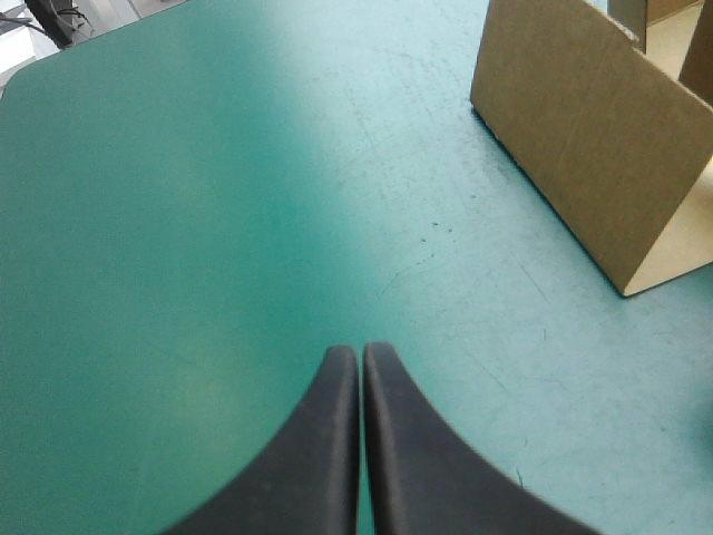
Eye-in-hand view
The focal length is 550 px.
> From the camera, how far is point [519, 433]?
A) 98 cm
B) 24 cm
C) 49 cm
B
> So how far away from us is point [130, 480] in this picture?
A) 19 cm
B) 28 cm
B
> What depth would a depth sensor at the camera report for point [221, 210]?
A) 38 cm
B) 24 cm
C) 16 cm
A
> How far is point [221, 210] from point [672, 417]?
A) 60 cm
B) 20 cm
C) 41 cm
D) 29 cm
D
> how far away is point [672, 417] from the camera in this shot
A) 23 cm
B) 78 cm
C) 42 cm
A
